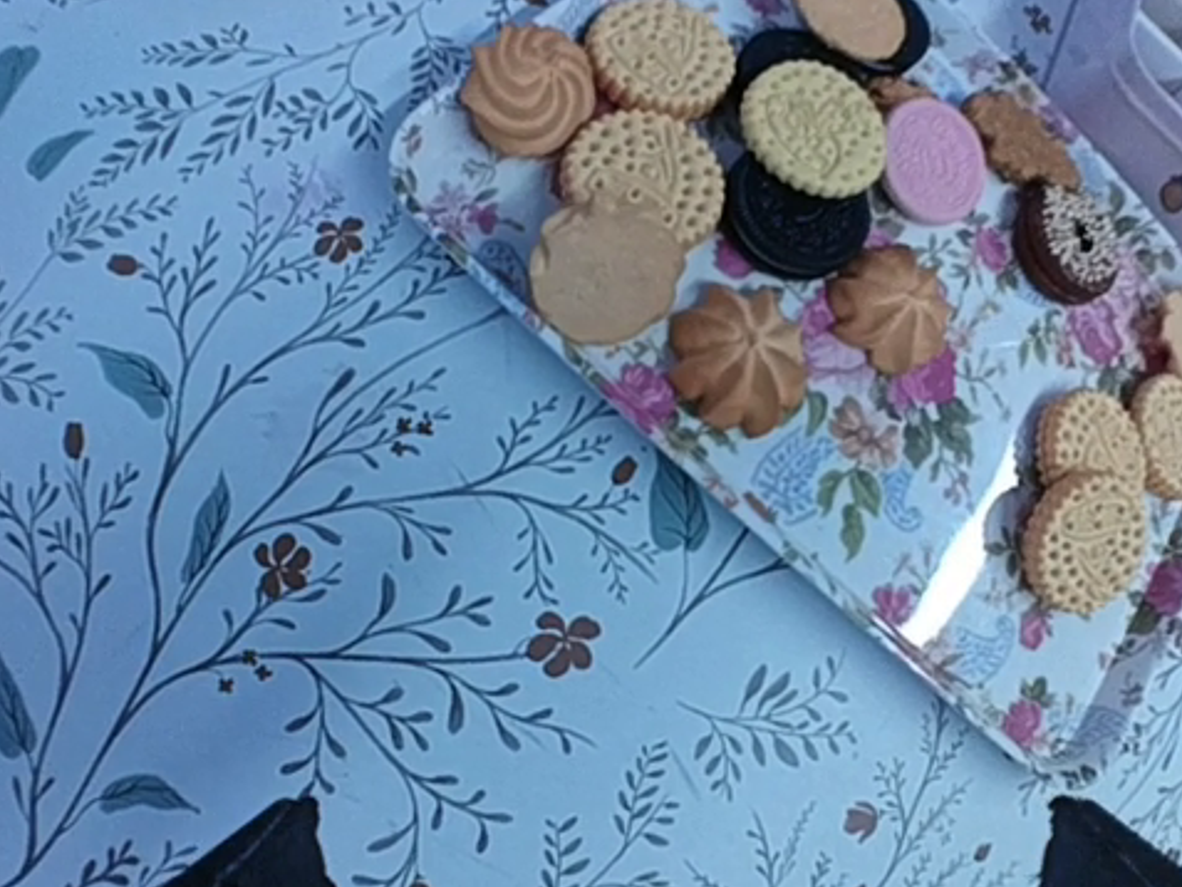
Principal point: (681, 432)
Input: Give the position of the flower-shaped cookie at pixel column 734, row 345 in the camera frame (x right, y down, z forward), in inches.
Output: (0.6, -0.9, 9.0)
